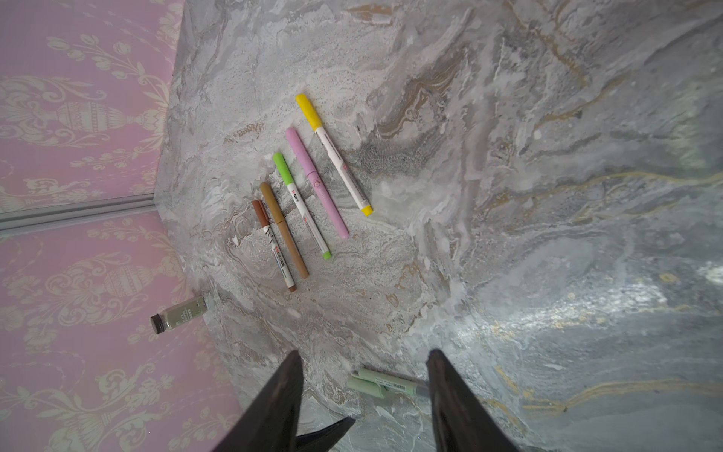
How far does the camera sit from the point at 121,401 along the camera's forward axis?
59.3 centimetres

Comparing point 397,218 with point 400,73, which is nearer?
point 400,73

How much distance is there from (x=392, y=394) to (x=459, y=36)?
338 mm

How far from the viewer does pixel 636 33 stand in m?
0.13

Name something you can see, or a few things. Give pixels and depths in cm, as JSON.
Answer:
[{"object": "green pen", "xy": [391, 385], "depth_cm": 28.1}, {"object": "small black-capped bottle", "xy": [178, 315], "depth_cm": 61.3}]

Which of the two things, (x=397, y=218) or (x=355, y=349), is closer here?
(x=397, y=218)

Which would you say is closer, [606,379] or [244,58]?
[606,379]

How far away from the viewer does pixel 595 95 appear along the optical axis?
143mm

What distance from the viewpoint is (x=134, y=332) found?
0.66m

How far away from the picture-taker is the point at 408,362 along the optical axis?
27.4 centimetres

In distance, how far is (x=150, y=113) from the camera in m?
0.57

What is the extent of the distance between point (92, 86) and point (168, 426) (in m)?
0.72

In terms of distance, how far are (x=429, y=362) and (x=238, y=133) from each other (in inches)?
15.66

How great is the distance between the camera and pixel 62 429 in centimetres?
52.8

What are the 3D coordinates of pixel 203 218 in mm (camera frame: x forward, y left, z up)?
(542, 343, 3)

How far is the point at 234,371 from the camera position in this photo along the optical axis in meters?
0.64

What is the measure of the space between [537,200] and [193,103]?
1.778ft

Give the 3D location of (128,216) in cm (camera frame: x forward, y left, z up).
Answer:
(75.7, 70.3, 1.0)
